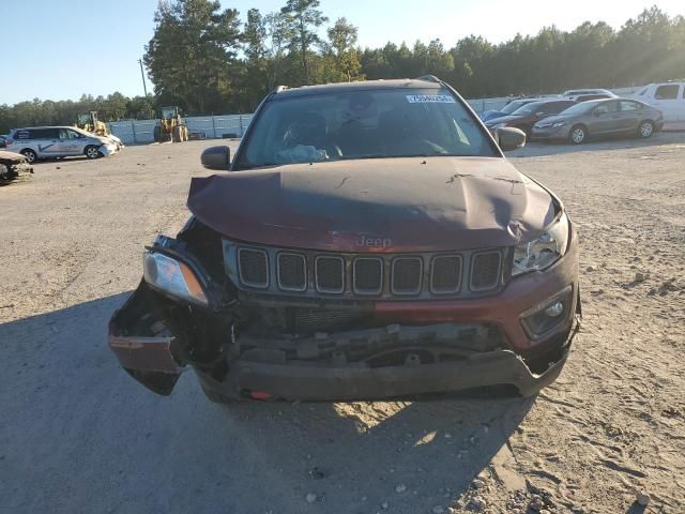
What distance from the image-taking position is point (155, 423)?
301 centimetres

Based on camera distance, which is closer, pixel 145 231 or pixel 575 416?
pixel 575 416

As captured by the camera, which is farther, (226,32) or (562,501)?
(226,32)

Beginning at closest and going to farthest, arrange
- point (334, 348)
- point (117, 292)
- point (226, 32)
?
point (334, 348), point (117, 292), point (226, 32)

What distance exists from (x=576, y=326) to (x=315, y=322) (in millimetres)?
1274

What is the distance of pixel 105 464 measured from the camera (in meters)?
2.69

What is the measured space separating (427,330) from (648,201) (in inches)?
281

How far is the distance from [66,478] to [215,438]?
72cm

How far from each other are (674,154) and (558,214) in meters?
13.4

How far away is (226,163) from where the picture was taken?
4.16m

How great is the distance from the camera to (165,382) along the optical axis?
2598mm

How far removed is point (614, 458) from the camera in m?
2.51

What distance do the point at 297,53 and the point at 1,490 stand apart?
71.6 m

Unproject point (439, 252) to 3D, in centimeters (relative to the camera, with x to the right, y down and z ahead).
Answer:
(41, -2, 228)

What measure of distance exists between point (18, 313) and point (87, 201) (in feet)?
23.1

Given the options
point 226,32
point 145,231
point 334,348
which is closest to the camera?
point 334,348

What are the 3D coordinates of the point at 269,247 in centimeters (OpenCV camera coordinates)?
(-33, -4, 238)

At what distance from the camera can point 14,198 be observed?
12.5 metres

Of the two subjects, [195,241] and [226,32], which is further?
[226,32]

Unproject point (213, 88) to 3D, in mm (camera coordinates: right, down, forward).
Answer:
(-17140, -22402, 71062)

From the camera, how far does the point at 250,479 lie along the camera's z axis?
8.29ft

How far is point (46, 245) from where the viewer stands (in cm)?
723

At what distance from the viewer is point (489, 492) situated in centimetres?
235
